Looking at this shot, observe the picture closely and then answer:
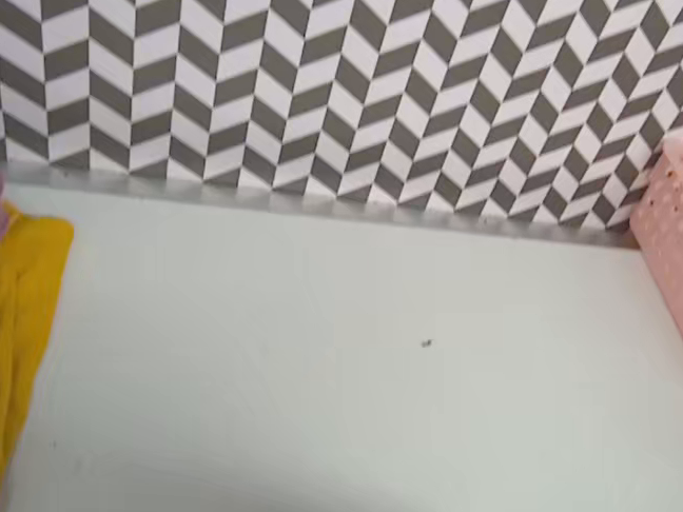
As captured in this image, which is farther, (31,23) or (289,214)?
(289,214)

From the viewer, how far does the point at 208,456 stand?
39.5cm

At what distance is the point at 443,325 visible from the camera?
50.1 centimetres

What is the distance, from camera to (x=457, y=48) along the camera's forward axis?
0.469 m

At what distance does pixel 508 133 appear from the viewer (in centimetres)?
52.9

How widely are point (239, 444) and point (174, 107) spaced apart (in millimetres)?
211

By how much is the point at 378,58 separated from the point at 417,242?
5.59 inches

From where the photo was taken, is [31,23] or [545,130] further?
[545,130]

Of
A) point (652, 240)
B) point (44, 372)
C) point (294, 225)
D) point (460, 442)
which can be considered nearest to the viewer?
point (44, 372)

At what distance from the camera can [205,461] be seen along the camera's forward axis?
0.392 m

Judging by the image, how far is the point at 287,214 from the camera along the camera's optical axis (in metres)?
0.527

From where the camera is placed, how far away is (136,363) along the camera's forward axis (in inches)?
16.43

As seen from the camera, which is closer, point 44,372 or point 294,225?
point 44,372

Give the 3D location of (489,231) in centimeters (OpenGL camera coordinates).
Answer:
(12.6, 1.9, -58.5)

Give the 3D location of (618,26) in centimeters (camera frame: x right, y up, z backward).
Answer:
(19.1, 14.6, -47.2)

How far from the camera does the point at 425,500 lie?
41.5 cm

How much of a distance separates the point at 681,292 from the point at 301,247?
0.999 ft

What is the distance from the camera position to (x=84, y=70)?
1.462 ft

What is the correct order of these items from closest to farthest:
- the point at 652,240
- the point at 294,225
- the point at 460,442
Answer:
the point at 460,442
the point at 294,225
the point at 652,240

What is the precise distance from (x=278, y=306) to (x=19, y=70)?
0.211 metres

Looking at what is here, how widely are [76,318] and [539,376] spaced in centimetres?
30.7

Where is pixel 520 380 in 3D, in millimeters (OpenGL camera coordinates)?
(126, -81, -490)

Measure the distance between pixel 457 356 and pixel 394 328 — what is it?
0.047 m
